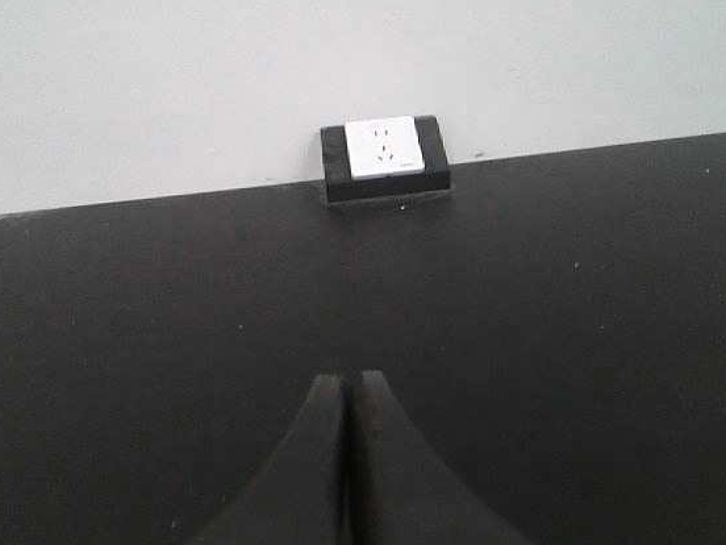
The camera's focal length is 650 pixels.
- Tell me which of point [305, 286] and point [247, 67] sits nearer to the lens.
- Point [305, 286] is in front.
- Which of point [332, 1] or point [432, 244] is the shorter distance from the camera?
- Point [432, 244], I think.
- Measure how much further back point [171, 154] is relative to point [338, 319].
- Something like 11.0 in.
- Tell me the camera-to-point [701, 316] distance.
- Point [701, 316] sits about 19.1 in away.
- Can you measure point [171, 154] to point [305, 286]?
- Roughly 13.1 in.
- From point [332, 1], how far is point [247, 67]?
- That's roughly 4.9 in.
